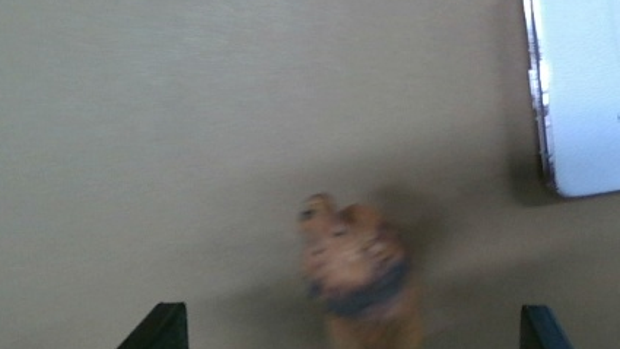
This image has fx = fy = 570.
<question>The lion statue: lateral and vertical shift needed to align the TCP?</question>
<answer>To point right at the lion statue, I need to shift 0.2 centimeters right and 1.6 centimeters down.</answer>
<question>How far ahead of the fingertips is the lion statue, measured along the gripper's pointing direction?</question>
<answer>Depth-wise, along the approach, the lion statue lies in front of the fingers by 2.2 centimeters.</answer>
